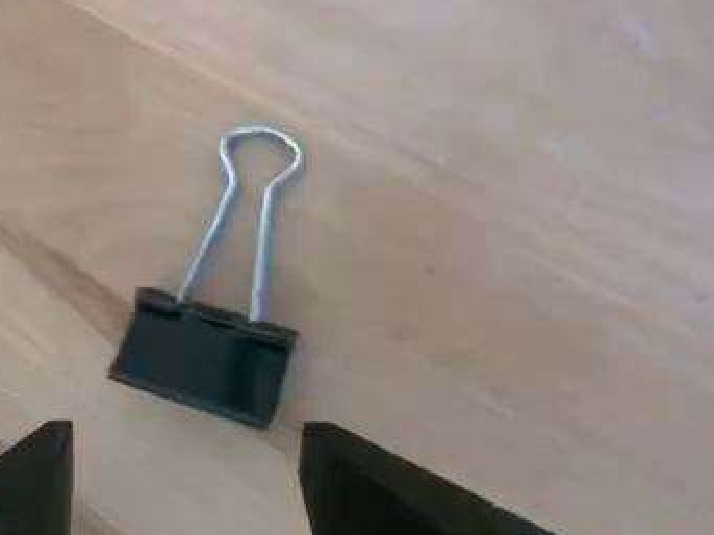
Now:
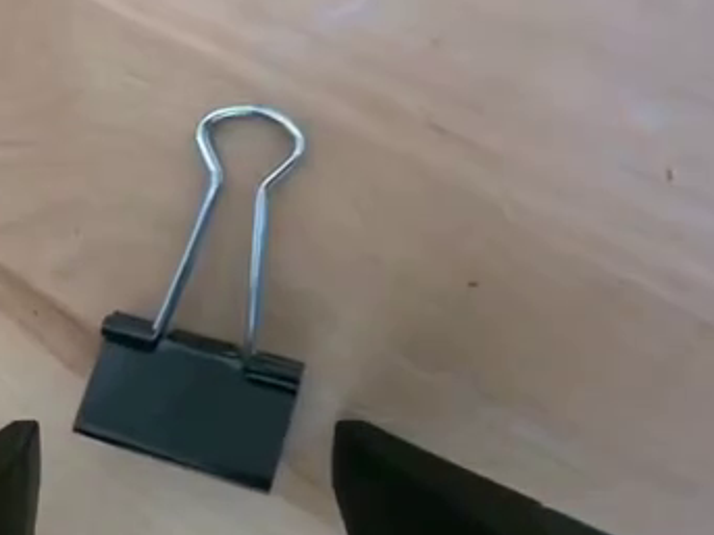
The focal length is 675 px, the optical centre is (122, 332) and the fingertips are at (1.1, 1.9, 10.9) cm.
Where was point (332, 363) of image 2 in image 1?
[318, 331]
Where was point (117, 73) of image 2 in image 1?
[160, 100]
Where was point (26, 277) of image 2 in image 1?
[73, 259]
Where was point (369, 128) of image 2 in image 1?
[351, 147]
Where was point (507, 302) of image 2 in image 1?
[459, 288]
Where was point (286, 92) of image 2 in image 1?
[289, 119]
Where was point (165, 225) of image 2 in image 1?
[190, 218]
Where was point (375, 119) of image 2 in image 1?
[356, 141]
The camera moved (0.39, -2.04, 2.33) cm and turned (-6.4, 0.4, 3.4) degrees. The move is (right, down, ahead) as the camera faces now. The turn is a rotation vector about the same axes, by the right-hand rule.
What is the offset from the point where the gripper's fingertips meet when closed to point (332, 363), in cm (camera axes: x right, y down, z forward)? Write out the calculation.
In image 1: (318, 331)
Lens distortion: small
Corrected for the turn = (318, 331) rotated by (6.4, -0.4, -3.4) degrees = (312, 244)
Disparity in y = 244 - 363 = -119 px
Pixels from centre = 244 - 332 = -88 px
Depth = (focal length * move down - pixels from centre * move ahead) / disparity = (675 * (-2.04) - (-88) * 2.33) / (-119) = (-1377 - (-205.04)) / (-119) = -1171.96 / (-119) = 9.8 cm
Right of the camera = (x - centre x) * depth / focal length = (332 - 122) * 9.8 / 675 = 3.0 cm
Down from the camera = (y - centre y) * depth / focal length = (363 - 332) * 9.8 / 675 = 0.5 cm
Offset = (right, down, depth) - fingertips = (3.0, 0.5, 9.8) - (1.1, 1.9, 10.9) = (1.9, -1.4, -1.1) cm
Between the fingers? maybe
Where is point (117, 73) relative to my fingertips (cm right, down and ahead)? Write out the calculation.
In image 1: (160, 100)
Lens distortion: small
Corrected for the turn = (160, 100) rotated by (6.4, -0.4, -3.4) degrees = (140, 10)
Disparity in y = 10 - 73 = -63 px
Pixels from centre = 10 - 332 = -322 px
Depth = (focal length * move down - pixels from centre * move ahead) / disparity = (675 * (-2.04) - (-322) * 2.33) / (-63) = (-1377 - (-750.26)) / (-63) = -626.74 / (-63) = 9.9 cm
Right of the camera = (x - centre x) * depth / focal length = (117 - 122) * 9.9 / 675 = -0.1 cm
Down from the camera = (y - centre y) * depth / focal length = (73 - 332) * 9.9 / 675 = -3.8 cm
Offset = (right, down, depth) - fingertips = (-0.1, -3.8, 9.9) - (1.1, 1.9, 10.9) = (-1.2, -5.7, -1.0) cm
Between the fingers? no
